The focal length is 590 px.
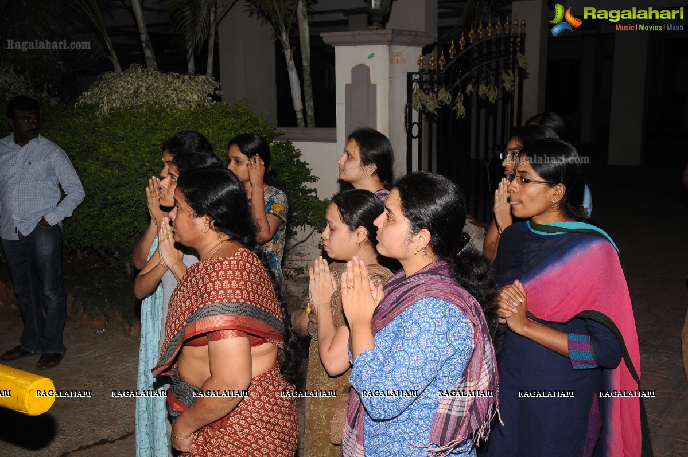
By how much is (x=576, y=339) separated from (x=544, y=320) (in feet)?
0.51

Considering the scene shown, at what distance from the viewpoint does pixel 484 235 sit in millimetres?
4434

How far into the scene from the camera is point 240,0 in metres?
7.79

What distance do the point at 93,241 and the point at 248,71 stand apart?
10.6 feet

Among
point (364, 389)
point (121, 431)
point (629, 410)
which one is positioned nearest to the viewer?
point (364, 389)

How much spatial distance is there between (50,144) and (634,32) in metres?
13.6

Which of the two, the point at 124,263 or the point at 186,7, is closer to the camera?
the point at 124,263

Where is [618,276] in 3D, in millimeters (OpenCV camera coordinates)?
(1139, 197, 2455)

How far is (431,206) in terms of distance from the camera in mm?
1938

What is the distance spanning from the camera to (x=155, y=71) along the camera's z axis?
6551 millimetres

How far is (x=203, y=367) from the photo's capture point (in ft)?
7.27

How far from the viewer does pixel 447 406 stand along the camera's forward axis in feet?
5.90

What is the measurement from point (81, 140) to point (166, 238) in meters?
3.96

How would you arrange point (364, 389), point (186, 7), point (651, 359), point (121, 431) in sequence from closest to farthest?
point (364, 389)
point (121, 431)
point (651, 359)
point (186, 7)

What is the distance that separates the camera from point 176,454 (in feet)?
9.98

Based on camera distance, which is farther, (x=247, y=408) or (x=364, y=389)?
(x=247, y=408)

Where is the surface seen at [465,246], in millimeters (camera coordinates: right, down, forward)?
(422, 64, 2055)

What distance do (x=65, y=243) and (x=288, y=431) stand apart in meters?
4.99

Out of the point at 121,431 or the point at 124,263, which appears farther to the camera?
the point at 124,263

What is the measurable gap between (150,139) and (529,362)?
4.11 meters

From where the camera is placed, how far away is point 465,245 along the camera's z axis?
2055 millimetres

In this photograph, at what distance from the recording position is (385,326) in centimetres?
186

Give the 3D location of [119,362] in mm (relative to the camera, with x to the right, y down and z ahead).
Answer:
(-1940, 1158, 5109)
